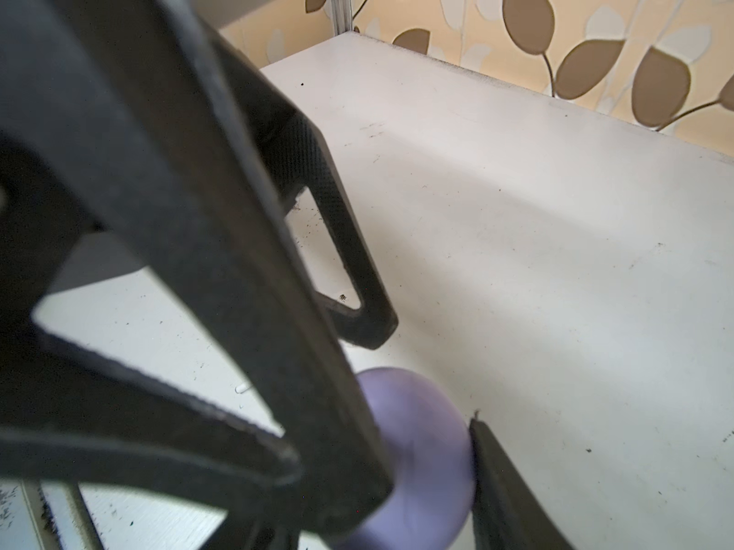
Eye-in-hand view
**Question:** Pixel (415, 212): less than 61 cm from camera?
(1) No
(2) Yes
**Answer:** 2

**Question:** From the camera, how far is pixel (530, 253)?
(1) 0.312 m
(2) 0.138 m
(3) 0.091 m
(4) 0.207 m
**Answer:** 1

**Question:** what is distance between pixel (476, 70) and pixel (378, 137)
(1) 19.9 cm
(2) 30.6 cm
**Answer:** 2

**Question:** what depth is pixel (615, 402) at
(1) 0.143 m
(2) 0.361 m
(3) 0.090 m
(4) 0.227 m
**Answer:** 4

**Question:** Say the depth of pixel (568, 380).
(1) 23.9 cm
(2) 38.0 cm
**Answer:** 1

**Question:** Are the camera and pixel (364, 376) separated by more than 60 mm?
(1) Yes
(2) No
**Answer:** 1

